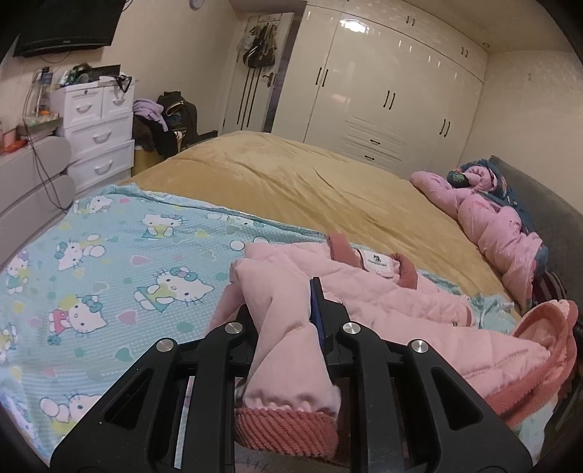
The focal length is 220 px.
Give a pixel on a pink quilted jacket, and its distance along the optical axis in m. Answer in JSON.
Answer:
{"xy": [368, 287], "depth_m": 0.342}

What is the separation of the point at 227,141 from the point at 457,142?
268.7 cm

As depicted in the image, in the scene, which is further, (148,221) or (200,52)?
(200,52)

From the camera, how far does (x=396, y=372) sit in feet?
0.21

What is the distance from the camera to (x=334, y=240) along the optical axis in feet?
1.54

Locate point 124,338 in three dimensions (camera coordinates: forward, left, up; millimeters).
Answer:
(219, 230, -147)

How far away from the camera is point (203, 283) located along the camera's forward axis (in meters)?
0.35

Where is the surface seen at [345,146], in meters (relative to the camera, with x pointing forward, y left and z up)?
(2.401, -0.624, 0.989)

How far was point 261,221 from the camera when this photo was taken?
546 millimetres

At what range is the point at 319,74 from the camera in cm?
199.8

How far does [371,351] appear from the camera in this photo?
6.6cm

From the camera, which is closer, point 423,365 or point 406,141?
point 423,365

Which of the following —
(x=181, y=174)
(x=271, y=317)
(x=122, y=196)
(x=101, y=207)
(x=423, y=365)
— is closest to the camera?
(x=423, y=365)

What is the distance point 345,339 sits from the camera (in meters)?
0.07

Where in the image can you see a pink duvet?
(488, 218)

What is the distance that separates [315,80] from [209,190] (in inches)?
84.81

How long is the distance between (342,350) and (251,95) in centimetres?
313.1

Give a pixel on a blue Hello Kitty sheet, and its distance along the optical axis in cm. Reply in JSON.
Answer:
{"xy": [109, 269], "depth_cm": 29.3}

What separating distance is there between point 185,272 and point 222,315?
277mm

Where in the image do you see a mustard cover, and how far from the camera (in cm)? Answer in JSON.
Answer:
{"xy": [292, 182], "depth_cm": 82.6}

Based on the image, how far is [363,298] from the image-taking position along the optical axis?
0.32m
